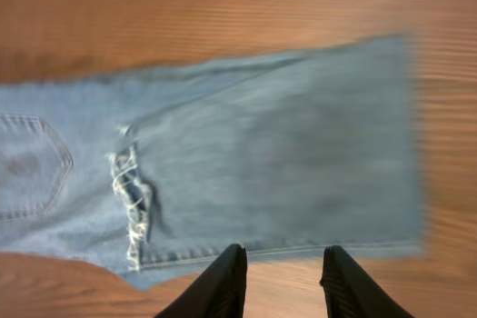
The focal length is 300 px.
how far to the back pocket from the fingertips
[centimeters]
=> 39.3 cm
how far left-right is the denim relative to the hand
[centimeters]
=> 13.1 cm to the left
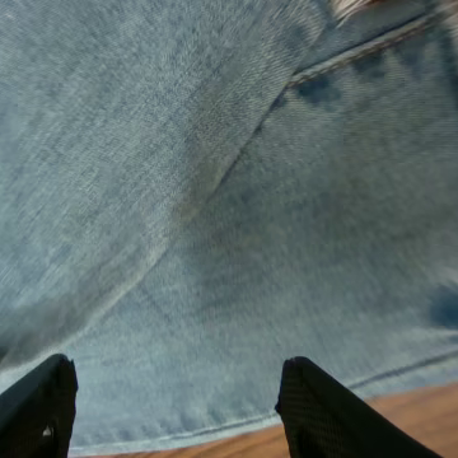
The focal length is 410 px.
how far to the denim from the fingertips
[centimeters]
=> 7.2 cm
